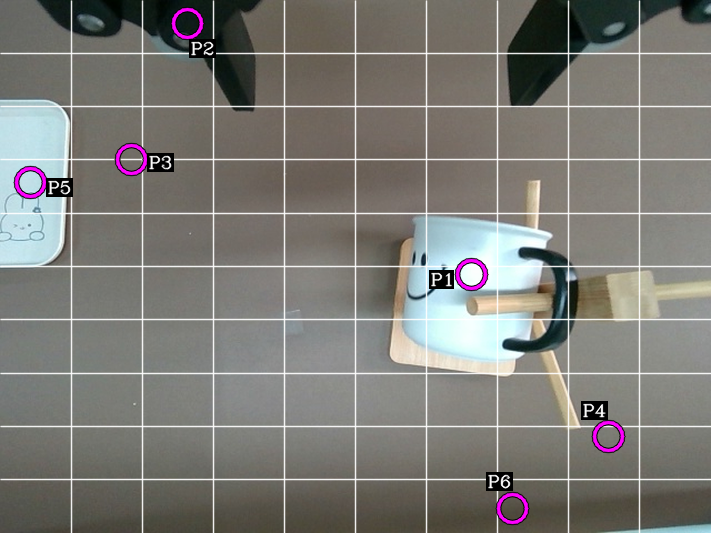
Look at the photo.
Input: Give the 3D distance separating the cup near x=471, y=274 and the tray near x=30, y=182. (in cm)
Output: 57.8 centimeters.
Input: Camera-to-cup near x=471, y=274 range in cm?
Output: 24.8 centimeters.
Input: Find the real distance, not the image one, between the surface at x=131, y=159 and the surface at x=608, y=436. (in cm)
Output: 71.3 centimeters.
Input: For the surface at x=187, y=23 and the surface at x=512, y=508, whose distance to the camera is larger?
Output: The surface at x=512, y=508.
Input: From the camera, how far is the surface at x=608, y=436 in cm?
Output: 54.6 centimeters.
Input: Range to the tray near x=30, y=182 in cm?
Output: 54.8 centimeters.
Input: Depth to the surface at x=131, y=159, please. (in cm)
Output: 56.0 centimeters.
